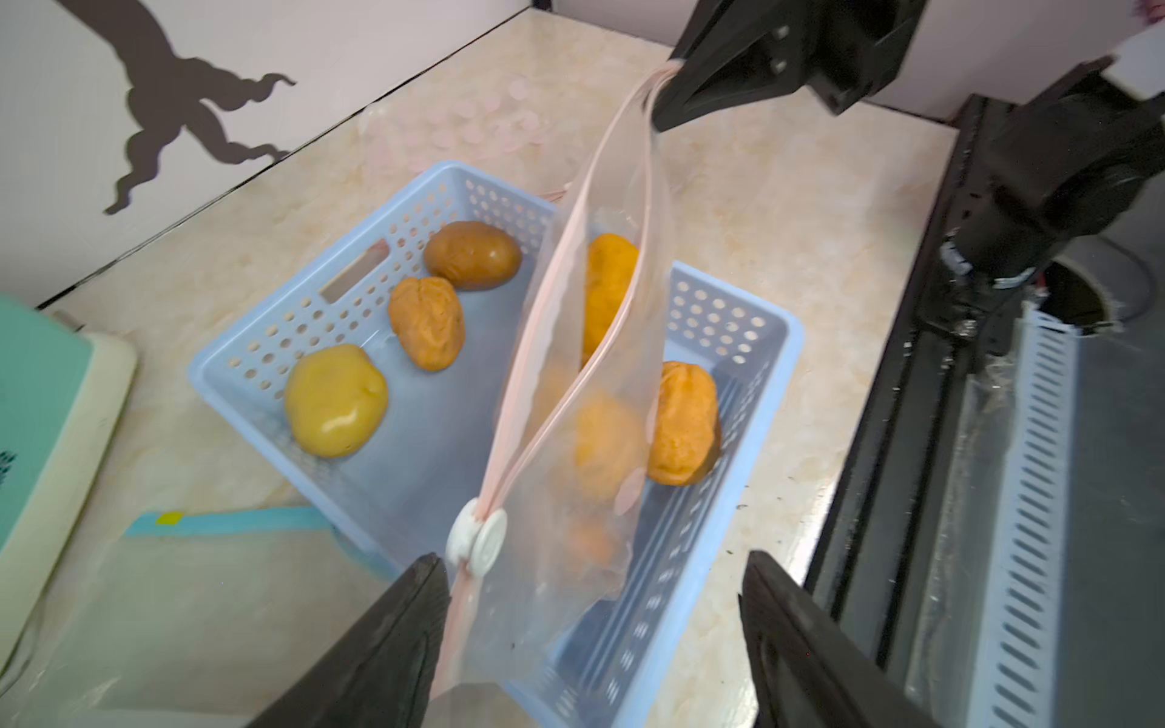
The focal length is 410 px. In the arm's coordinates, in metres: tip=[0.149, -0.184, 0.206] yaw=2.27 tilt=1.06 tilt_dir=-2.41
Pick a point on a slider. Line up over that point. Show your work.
Slider: at (477, 549)
Where the gripper would land: (604, 618)
Offset right in the image ≈ -0.028 m
Offset up in the image ≈ 0.007 m
Image right, in the arm's axes = (cos(yaw), sin(yaw)) = (cos(2.27), sin(2.27)) = (-0.644, 0.765)
Image up, in the arm's axes = (-sin(yaw), cos(yaw)) = (-0.765, -0.644)
Move = offset right × image right + offset up × image up = -0.028 × (-0.644, 0.765) + 0.007 × (-0.765, -0.644) = (0.013, -0.026) m
Target = tip + move = (0.149, -0.184) + (0.013, -0.026) = (0.162, -0.210) m
Length of the move = √(0.013² + (-0.026)²) = 0.029 m
Lined up to begin with (within 0.02 m)? 0.029 ≥ 0.02, so no
